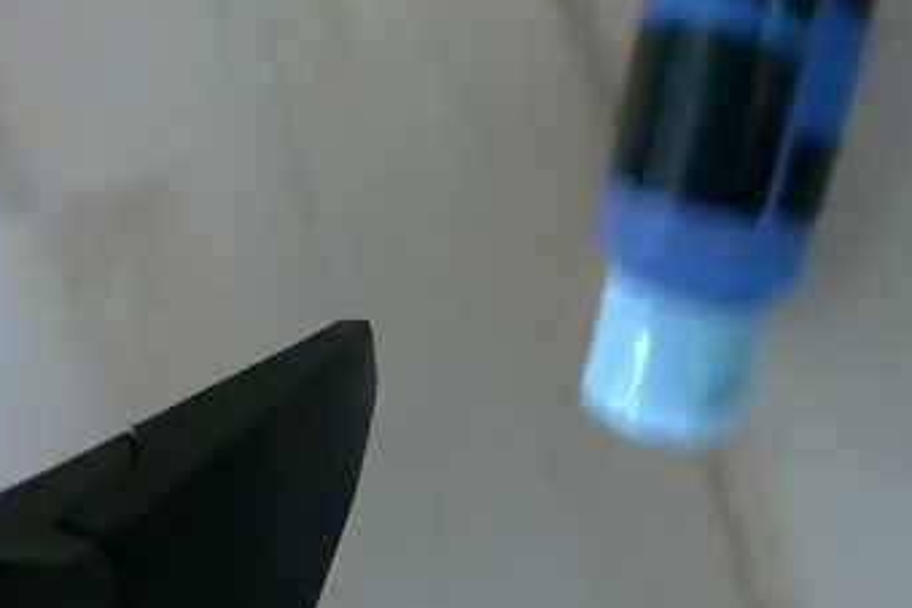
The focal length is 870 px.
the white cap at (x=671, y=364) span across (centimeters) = 2.4
